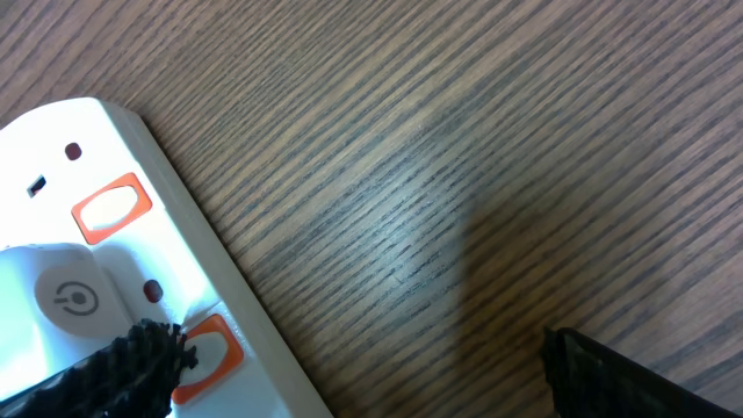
The socket near (81, 151): left or right of the hand?
Left
As seen by the hand camera, should the hand move up or down to line up on the socket near (81, 151)?
Up
how far till the fingertips are even with the socket near (81, 151)
4.5 centimeters
